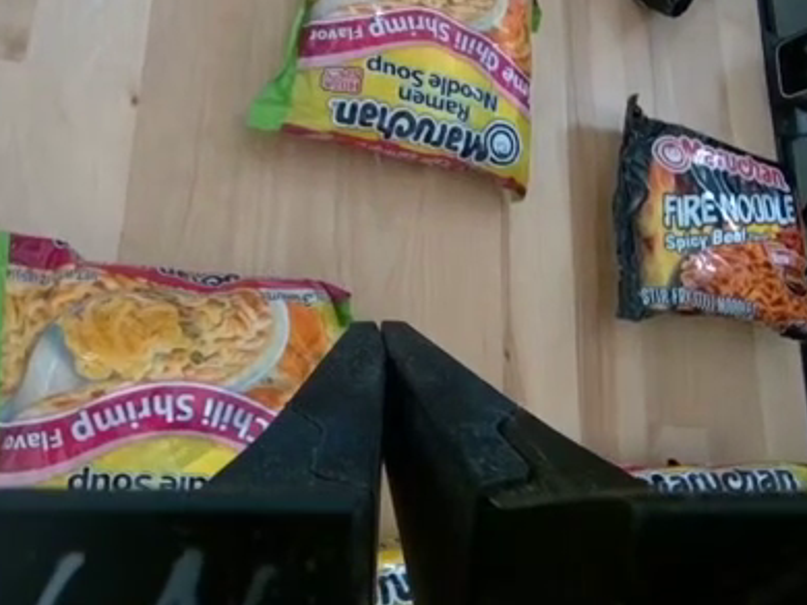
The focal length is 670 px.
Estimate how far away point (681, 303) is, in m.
0.347
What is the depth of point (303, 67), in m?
0.294
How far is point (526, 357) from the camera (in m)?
0.337
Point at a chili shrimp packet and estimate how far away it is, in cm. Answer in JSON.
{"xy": [402, 81], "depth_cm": 29.7}
